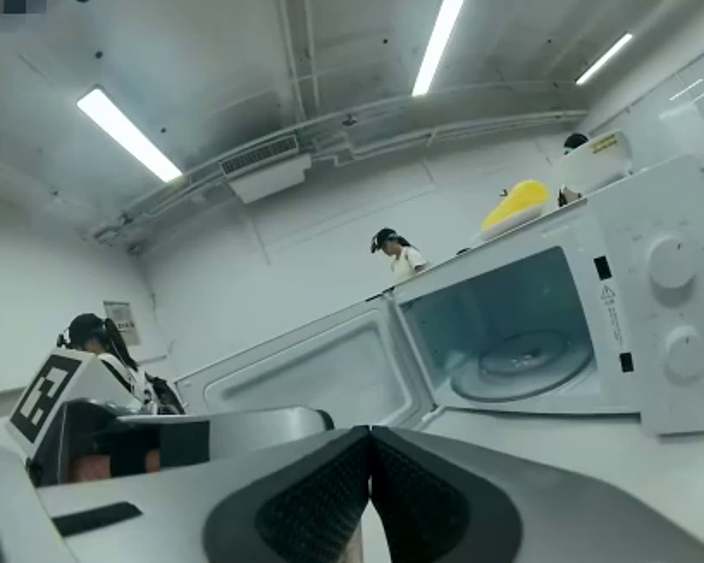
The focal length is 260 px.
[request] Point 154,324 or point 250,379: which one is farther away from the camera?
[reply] Point 154,324
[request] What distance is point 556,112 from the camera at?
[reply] 3.22 m
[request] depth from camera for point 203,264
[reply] 3.53 m
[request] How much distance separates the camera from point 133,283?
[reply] 3.23 m
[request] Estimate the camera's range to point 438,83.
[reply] 2.99 m
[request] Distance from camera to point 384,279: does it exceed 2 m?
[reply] Yes
